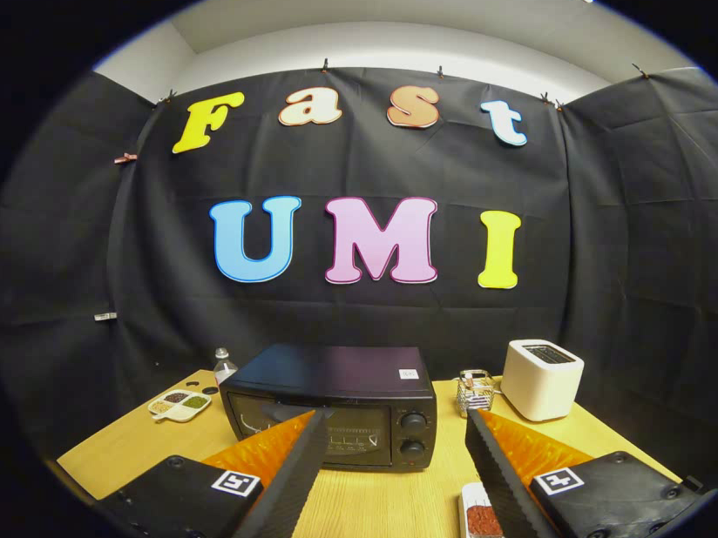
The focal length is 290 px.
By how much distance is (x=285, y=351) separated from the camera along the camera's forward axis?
0.541 metres

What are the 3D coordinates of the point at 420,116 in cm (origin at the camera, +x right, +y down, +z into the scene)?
(20.2, -66.1, 90.3)

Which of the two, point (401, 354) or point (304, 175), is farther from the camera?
point (304, 175)

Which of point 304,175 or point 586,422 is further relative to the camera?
point 304,175

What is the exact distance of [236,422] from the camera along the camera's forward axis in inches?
14.65

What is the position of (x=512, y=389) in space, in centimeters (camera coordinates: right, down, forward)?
(36.4, 32.8, 55.3)

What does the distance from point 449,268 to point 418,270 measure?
104 millimetres

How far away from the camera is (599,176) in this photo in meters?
0.767

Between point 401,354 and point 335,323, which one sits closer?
point 401,354

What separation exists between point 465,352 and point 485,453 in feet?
2.954

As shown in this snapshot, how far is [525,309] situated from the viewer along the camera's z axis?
90.0 cm

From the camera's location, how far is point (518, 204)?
909 mm

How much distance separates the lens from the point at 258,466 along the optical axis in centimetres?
7.7

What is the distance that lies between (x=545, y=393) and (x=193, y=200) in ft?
4.060

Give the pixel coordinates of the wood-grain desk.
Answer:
(379, 530)

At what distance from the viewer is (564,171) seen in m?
0.900

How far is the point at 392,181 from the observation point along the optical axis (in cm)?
90.9

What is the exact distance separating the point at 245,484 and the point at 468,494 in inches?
14.55
